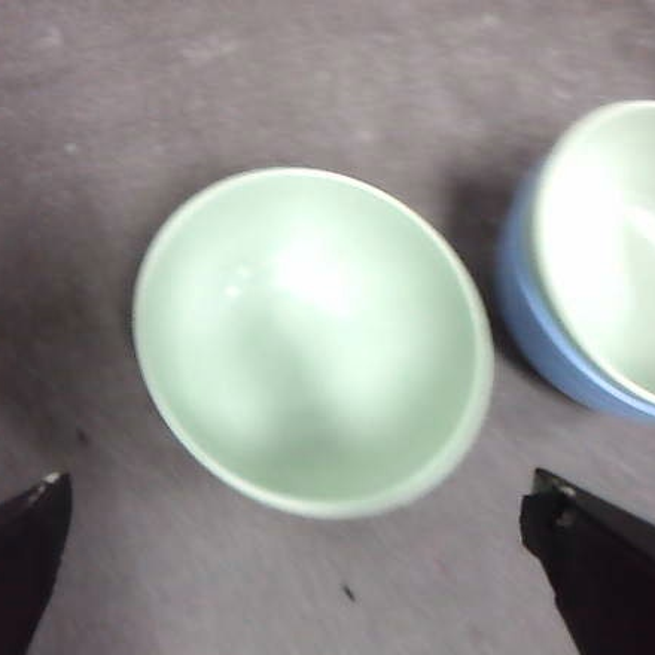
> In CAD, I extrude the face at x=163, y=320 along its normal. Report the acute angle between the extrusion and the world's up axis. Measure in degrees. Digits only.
66
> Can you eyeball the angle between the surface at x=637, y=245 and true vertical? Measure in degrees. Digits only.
45
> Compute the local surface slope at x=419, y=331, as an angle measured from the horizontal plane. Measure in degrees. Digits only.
57
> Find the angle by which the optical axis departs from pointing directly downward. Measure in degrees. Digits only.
28
